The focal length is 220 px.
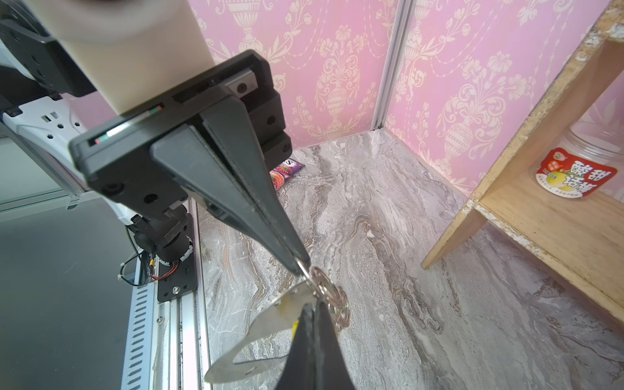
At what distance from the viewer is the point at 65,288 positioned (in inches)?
17.45

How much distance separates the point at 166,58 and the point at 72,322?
56.4cm

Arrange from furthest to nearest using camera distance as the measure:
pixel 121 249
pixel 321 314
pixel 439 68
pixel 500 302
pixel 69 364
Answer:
pixel 439 68, pixel 121 249, pixel 500 302, pixel 69 364, pixel 321 314

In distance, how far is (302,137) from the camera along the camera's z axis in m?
0.833

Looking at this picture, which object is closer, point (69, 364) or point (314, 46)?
point (69, 364)

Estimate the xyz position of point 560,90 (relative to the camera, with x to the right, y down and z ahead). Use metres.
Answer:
(0.250, -0.094, 0.222)

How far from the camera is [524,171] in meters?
0.364

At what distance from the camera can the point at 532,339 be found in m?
0.402

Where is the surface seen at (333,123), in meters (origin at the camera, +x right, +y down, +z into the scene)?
(0.077, -0.241, 0.852)

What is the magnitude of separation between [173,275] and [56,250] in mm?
297

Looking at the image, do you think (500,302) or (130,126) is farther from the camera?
(500,302)

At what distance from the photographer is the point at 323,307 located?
3.42 inches

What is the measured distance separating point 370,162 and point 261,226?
2.244 ft

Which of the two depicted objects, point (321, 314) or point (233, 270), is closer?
point (321, 314)

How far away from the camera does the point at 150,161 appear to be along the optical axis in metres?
0.100

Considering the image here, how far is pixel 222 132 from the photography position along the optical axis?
0.325 feet

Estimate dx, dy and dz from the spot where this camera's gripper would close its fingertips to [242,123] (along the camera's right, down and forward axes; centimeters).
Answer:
(-3.3, -8.0, 0.9)

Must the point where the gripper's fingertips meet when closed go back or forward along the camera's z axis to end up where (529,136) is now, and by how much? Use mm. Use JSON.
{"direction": "forward", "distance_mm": 162}

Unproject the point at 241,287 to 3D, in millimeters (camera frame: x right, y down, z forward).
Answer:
(-149, 188, 454)

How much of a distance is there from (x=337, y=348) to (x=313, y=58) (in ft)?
2.415

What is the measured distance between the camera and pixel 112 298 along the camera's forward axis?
0.432m

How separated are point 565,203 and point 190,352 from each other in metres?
0.647

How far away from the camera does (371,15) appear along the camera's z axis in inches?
25.92

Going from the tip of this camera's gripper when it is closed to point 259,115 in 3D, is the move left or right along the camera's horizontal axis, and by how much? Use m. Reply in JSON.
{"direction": "left", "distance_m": 0.032}

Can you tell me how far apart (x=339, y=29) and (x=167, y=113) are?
700 millimetres

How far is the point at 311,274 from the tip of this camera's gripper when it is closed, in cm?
1.6

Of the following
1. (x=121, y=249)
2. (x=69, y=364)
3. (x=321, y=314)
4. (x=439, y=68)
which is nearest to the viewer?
(x=321, y=314)
